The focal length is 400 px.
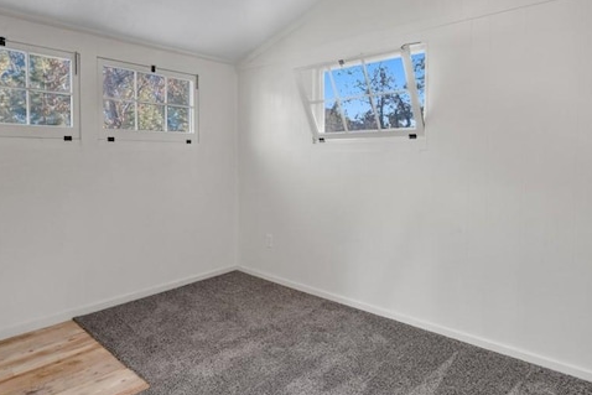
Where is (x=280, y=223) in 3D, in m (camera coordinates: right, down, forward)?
(-0.14, 0.23, 3.55)

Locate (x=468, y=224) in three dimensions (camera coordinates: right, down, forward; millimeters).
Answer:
(1029, 165, 2529)

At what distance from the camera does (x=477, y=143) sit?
246cm

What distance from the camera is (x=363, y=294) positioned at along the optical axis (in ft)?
9.98

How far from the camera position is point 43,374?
79.8 inches

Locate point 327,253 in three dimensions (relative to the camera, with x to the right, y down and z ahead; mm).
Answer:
(242, 444, 3242)

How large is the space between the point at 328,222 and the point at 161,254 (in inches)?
55.3

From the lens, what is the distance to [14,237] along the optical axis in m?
2.41

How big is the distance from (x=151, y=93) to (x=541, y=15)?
2611mm

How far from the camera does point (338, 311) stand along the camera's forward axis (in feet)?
9.83

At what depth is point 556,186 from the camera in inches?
87.7

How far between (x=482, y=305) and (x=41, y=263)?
2.80m

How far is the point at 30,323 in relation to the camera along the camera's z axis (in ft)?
8.21

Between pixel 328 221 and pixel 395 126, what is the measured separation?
877mm

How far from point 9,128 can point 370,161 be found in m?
2.38

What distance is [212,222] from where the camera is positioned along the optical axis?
3.70 meters

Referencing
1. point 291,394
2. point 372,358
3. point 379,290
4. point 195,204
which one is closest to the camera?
point 291,394

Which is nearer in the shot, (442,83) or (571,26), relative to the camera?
(571,26)

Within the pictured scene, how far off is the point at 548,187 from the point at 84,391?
2583mm

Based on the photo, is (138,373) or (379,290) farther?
(379,290)

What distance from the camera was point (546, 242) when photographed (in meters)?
2.28

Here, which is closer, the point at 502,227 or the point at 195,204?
the point at 502,227

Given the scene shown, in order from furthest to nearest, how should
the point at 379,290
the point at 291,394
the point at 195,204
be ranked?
the point at 195,204
the point at 379,290
the point at 291,394
